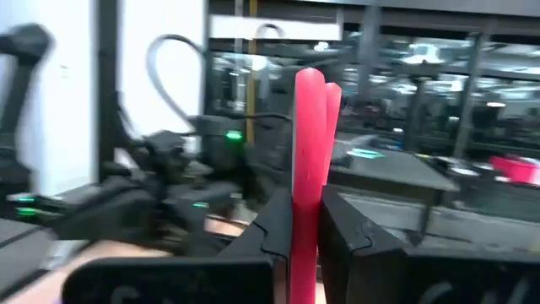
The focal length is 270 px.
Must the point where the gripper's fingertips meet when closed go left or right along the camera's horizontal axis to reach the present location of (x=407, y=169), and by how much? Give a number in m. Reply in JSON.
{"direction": "right", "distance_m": 0.418}

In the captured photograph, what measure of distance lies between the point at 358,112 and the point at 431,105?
968mm

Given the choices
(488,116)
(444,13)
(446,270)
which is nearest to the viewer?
(446,270)

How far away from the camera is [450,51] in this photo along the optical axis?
3.03 m

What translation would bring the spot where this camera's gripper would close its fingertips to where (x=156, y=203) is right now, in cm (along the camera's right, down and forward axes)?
(-13.4, 3.5, 17.4)

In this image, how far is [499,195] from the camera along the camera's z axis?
10.480 ft

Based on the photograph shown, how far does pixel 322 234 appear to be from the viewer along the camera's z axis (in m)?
0.07

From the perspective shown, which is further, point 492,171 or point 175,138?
point 492,171

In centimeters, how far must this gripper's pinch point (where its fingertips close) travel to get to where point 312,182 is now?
2.1

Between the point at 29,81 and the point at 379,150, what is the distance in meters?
1.07

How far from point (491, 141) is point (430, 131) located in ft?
2.27

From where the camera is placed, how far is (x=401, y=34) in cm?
297.8

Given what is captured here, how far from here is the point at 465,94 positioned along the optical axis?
10.351 ft

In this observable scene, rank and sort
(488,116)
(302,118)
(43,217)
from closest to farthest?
(302,118), (43,217), (488,116)

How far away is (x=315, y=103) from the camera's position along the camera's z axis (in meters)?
0.09

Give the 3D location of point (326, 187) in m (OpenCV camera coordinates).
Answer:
(0.019, 0.013, 0.100)

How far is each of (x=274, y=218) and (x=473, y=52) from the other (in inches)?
151.78

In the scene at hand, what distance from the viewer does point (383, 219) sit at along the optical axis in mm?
2791

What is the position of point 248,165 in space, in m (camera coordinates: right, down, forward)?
(-0.037, 0.019, 0.382)

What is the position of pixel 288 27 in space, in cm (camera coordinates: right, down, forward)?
(15.5, -137.5, 298.9)

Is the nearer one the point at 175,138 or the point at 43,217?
the point at 175,138

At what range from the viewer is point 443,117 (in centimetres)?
324.1

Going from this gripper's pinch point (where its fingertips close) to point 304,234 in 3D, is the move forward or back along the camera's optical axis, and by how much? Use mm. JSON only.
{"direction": "back", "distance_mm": 21}

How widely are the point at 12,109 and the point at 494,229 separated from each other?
12.439 feet

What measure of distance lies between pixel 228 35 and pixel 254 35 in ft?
0.99

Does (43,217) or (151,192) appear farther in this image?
(43,217)

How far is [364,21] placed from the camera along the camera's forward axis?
292.5cm
